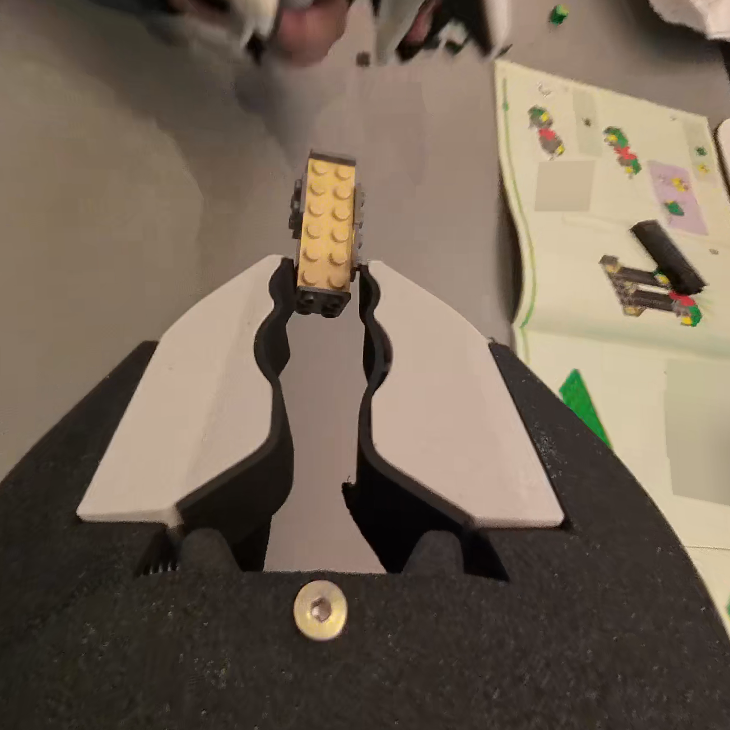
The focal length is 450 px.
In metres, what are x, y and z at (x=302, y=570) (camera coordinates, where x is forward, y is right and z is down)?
(0.198, -0.027, 0.081)

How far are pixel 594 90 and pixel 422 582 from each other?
374 mm

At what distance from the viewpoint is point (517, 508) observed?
70 mm

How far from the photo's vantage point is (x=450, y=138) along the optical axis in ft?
0.878

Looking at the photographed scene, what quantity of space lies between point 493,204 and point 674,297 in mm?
113

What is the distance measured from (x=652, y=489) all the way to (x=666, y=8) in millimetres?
347

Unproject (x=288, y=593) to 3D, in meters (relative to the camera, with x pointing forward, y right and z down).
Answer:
(0.055, -0.009, 0.025)

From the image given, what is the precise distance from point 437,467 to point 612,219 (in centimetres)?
27.3

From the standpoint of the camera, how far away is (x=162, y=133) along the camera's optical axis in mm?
211

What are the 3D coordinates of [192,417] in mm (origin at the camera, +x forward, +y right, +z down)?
(77, -30, 8)

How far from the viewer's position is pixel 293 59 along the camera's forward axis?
19.2 centimetres

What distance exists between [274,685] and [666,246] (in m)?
0.307

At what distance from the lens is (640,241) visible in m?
0.278

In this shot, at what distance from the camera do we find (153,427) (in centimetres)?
7.4

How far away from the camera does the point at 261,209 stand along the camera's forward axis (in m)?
0.221

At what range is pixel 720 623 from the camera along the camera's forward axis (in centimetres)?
6.2

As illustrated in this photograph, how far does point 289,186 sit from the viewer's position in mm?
228
